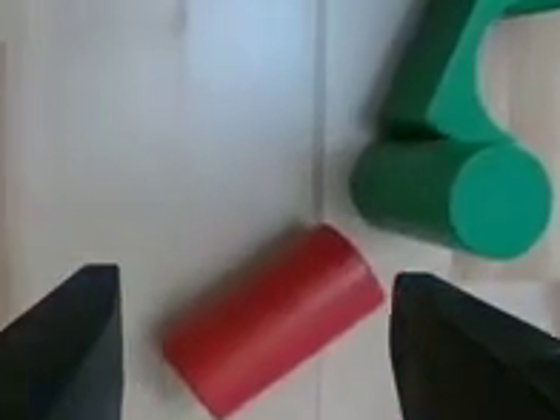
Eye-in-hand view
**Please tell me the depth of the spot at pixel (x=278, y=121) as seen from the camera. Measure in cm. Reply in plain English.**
The distance between the lens and the spot at pixel (x=278, y=121) is 27.9 cm.

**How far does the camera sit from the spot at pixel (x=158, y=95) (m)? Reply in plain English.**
Measured from the camera, the spot at pixel (x=158, y=95) is 0.267 m away.

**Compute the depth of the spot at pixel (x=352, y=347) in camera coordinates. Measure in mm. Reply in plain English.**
From the lens, the spot at pixel (x=352, y=347) is about 294 mm away.

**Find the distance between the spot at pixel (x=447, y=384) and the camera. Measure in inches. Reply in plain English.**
Seen from the camera, the spot at pixel (x=447, y=384) lies at a depth of 3.5 in.

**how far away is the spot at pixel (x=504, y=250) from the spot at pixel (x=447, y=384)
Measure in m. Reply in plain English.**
Measured in 3D, the distance from the spot at pixel (x=447, y=384) to the spot at pixel (x=504, y=250) is 0.155 m.

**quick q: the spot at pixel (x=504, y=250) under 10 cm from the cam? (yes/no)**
no

